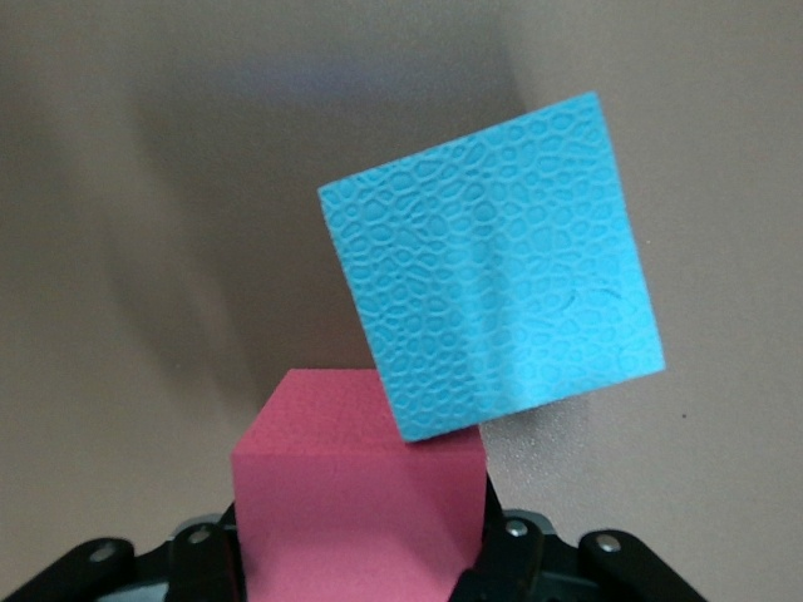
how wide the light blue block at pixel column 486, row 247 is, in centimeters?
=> 5.7
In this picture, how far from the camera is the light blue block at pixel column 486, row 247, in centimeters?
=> 9.8
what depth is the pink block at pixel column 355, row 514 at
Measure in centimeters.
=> 11.1
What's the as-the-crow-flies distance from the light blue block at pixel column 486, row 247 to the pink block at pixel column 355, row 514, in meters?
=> 0.067
